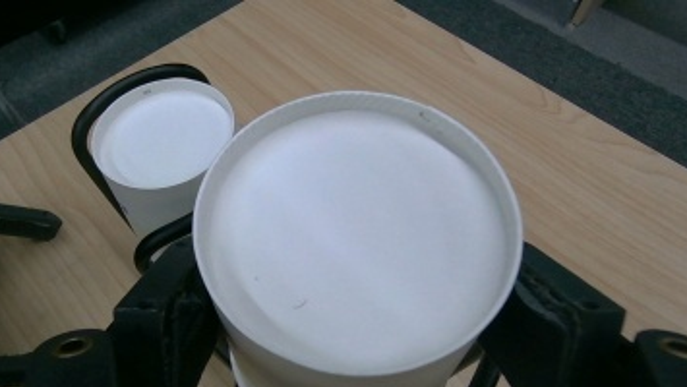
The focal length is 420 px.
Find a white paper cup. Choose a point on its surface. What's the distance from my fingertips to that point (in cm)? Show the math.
Where the fingertips would meet: pixel (344, 256), depth ≈ 11.2 cm
White paper cup: pixel (165, 128), depth ≈ 15.6 cm
Forward = object depth - fingertip depth = 15.6 - 11.2 = 4.4 cm
Right of the fingertips ≈ -6.3 cm
Down from the fingertips ≈ -4.5 cm
Straight-line distance = √(forward² + right² + down²) = √(4.4² + (-6.3)² + (-4.5)²) = 8.9 cm
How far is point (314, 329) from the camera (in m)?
0.072
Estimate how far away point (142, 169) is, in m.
0.145
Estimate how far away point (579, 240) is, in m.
0.279
